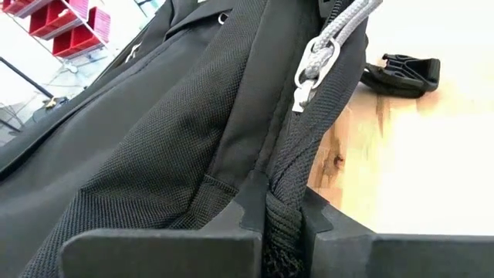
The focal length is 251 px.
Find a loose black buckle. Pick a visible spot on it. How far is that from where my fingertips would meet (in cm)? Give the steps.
Where the fingertips would meet: pixel (272, 185), depth: about 11.0 cm
Loose black buckle: pixel (401, 73), depth: about 18.1 cm
Ahead = object depth - fingertip depth = 18.1 - 11.0 = 7.1 cm
Right of the fingertips: about 10.1 cm
Down from the fingertips: about -6.8 cm
Straight-line distance = sqrt(ahead^2 + right^2 + down^2) = sqrt(7.1^2 + 10.1^2 + (-6.8)^2) = 14.1 cm
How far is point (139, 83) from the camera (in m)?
0.197
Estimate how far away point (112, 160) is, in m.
0.122
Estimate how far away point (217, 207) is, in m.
0.126
